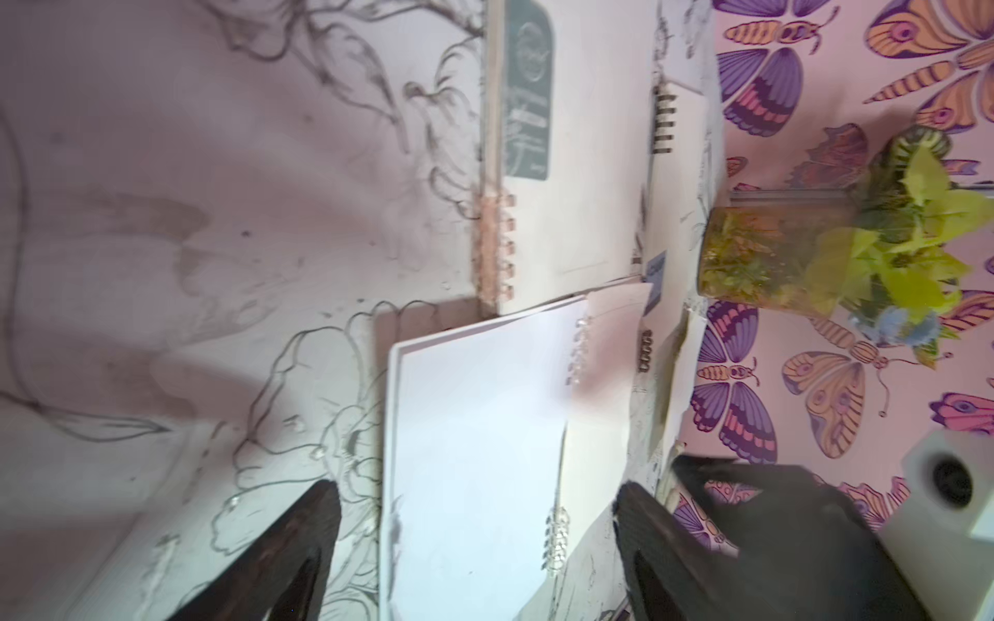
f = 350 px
Exercise: find the lateral displacement from the fingertips to the white-coil notebook at pixel [509, 393]. Say it as you would aloud.
Answer: Right: fifteen millimetres
Find the depth of the white-coil notebook at pixel [509, 393]. Say it as you would aloud.
Answer: One hundred eighty-three millimetres
